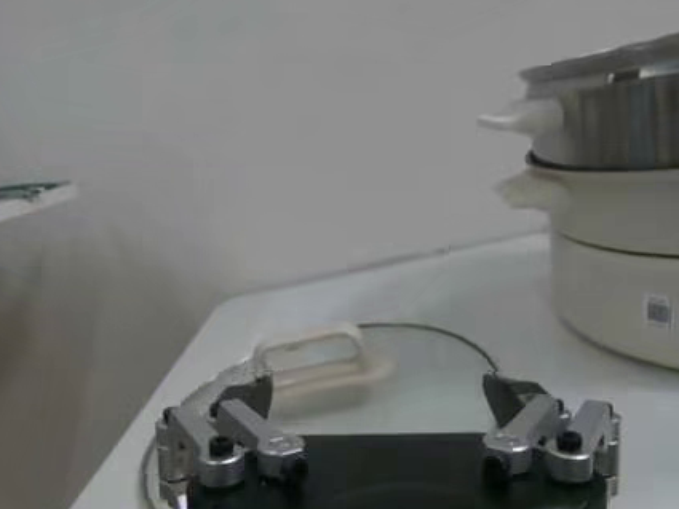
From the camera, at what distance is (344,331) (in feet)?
1.31

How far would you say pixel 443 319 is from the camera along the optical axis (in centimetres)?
52.9

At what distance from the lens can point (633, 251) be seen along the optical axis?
1.142 ft

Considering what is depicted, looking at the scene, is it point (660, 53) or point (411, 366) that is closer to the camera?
point (660, 53)

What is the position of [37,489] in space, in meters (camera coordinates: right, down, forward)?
(-0.525, 0.408, 0.910)

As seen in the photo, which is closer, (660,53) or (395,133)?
(660,53)

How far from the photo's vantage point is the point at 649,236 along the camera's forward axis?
1.097 feet

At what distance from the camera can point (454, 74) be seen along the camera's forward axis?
0.67 meters

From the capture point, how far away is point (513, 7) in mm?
647

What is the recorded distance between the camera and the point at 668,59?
0.29 meters

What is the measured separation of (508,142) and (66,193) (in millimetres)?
558

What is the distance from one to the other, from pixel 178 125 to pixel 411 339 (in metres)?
0.44

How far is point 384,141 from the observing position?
27.76 inches

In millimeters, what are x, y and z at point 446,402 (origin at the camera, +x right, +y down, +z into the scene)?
(81, 112, 393)

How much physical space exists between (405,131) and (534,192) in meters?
0.33

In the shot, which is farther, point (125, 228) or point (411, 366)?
point (125, 228)

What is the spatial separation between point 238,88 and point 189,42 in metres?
0.09

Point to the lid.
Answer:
(317,355)
